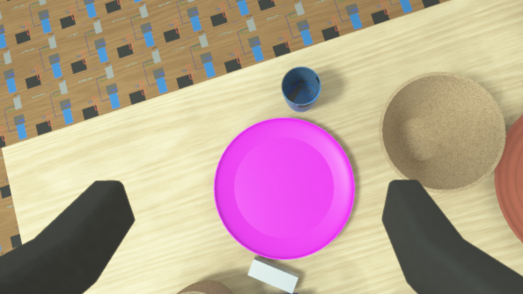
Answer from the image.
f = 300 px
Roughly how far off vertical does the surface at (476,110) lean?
About 27°
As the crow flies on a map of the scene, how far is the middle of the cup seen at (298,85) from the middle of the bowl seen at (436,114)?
About 164 millimeters
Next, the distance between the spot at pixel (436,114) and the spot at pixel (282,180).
About 216 millimeters
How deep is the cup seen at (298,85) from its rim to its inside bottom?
About 51 millimeters
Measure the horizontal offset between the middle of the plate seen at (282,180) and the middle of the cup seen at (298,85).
About 125 millimeters
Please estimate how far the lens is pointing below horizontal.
About 81°
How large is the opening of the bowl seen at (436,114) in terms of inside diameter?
About 127 millimeters
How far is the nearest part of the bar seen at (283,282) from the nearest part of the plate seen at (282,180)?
About 7 millimeters
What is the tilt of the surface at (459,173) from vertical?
About 27°
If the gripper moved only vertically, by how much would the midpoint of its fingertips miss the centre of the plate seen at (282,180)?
About 9 millimeters
